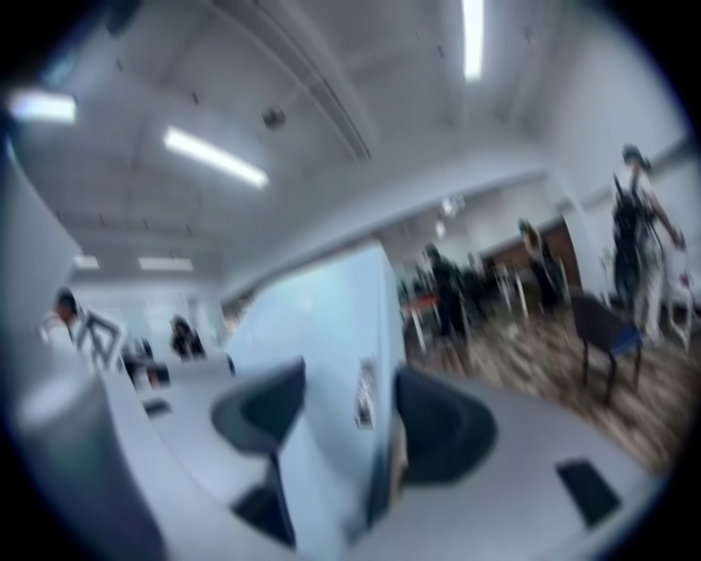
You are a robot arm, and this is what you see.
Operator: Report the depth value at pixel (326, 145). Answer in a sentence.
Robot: The depth of pixel (326, 145) is 2.29 meters.
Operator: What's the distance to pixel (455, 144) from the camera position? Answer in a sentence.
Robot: Pixel (455, 144) appears at a camera distance of 1.96 meters.
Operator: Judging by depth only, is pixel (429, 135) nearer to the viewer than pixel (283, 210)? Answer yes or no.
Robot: Yes.
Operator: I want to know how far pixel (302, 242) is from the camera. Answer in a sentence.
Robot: Pixel (302, 242) lies at roughly 3.09 meters from the camera.
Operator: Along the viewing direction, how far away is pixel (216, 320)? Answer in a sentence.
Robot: Seen from the camera, pixel (216, 320) lies at a depth of 4.37 meters.
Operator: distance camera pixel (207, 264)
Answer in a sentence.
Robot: Pixel (207, 264) is at a depth of 4.19 meters.
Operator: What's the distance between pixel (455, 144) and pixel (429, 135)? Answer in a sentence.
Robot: Pixel (455, 144) and pixel (429, 135) are 0.45 meters apart.
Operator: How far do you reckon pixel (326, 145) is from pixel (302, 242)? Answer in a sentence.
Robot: The Euclidean distance from pixel (326, 145) to pixel (302, 242) measures 1.81 meters.
